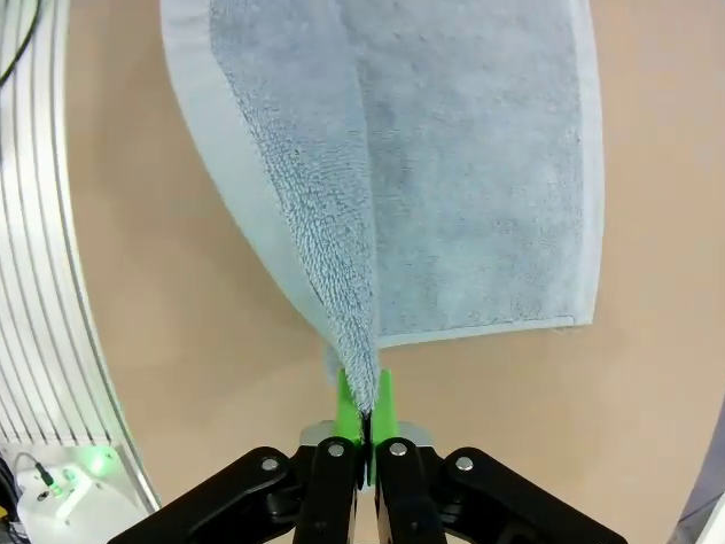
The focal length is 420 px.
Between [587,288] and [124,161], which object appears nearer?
[124,161]

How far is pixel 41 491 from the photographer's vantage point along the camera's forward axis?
0.384 metres

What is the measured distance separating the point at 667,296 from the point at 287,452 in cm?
33.5

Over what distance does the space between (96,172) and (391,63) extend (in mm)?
201

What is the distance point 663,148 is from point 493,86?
0.158 metres

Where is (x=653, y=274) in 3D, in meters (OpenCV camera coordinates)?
(0.237, 0.001, 0.280)

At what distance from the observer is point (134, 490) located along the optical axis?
42.8 centimetres

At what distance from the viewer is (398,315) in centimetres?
26.6

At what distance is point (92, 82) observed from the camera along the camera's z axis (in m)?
0.214

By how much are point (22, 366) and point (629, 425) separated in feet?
2.249

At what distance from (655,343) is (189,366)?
14.80 inches

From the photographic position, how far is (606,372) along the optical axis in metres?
0.295

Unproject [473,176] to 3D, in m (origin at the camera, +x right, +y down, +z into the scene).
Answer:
(0.070, -0.061, 0.251)

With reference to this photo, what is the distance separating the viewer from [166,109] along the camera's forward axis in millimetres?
225

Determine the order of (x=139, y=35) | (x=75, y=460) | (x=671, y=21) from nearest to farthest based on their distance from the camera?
(x=139, y=35)
(x=671, y=21)
(x=75, y=460)

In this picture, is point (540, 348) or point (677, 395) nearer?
point (540, 348)

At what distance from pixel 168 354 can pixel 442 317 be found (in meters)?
0.188

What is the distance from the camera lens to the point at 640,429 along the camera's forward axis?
0.316m

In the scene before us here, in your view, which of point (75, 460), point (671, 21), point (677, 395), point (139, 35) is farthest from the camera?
point (75, 460)

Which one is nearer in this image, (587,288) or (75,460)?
(587,288)

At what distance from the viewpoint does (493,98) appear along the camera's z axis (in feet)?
0.792

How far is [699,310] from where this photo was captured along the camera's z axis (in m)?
0.295

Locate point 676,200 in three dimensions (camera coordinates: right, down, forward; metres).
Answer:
(0.258, -0.061, 0.269)
